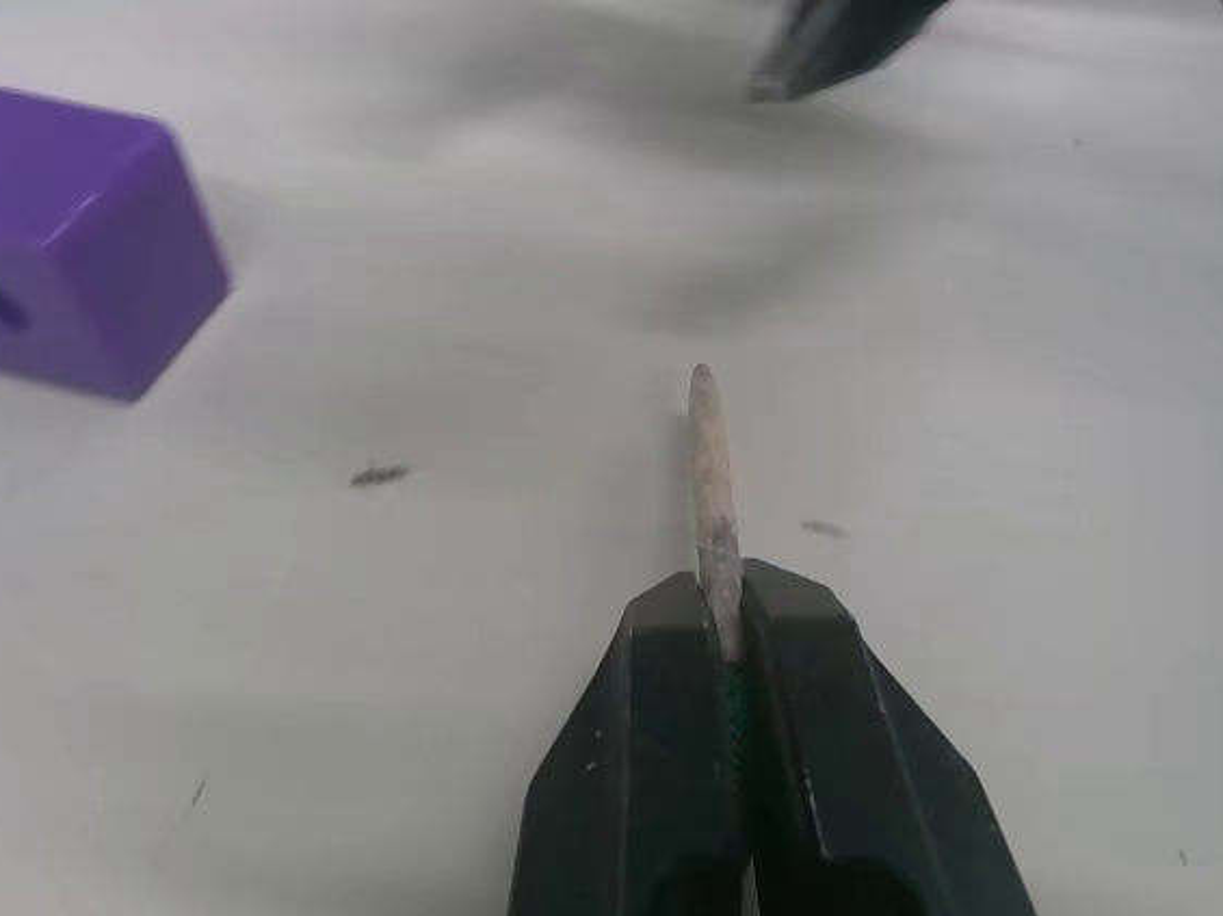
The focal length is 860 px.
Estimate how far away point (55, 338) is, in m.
0.12
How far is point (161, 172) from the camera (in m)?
0.12
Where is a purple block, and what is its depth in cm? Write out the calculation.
Pixel: (87, 269)
Endpoints: (53, 379), (107, 112)
Span in the image = sqrt((107 - 53)**2 + (379 - 112)**2) = 272 px
Real span ~ 4.0 cm
Distance from the camera = focal length * real span / span in the image = 860 * 4.0 / 272 = 12.6 cm
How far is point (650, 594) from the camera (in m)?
0.09
